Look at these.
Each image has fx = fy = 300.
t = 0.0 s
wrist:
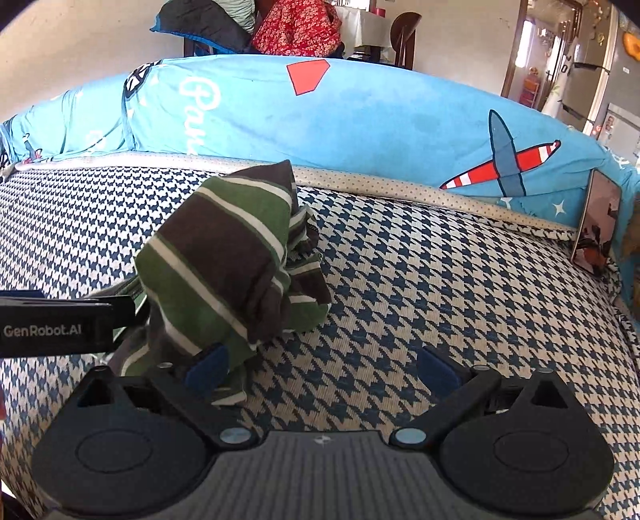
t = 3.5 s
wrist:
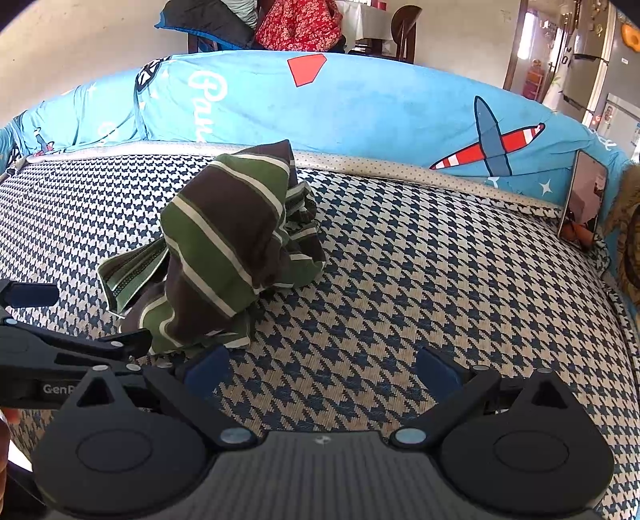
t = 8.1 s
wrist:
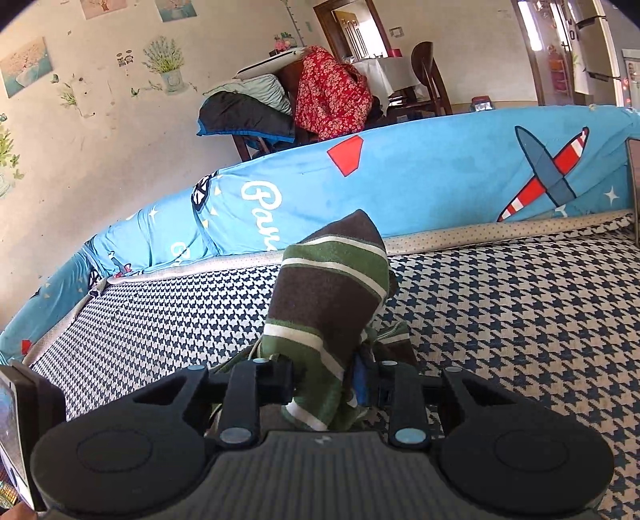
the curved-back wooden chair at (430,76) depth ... 149.0 centimetres.
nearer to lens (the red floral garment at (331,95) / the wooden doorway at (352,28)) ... The red floral garment.
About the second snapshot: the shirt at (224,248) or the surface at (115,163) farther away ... The surface at (115,163).
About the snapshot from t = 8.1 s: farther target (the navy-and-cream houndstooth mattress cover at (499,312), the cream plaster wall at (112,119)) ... The cream plaster wall.
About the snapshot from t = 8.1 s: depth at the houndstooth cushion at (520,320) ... 25.1 centimetres.
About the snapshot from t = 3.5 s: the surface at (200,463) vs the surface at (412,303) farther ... The surface at (412,303).
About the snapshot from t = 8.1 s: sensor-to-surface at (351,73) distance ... 117.6 centimetres.
